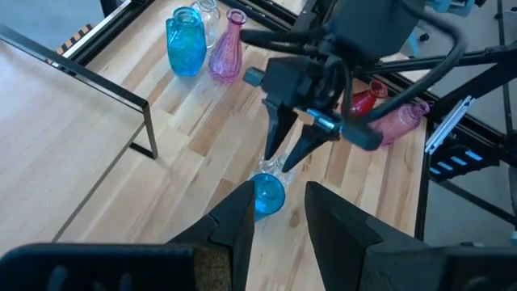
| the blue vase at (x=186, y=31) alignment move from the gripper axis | 13.8 cm left; 9.1 cm up |
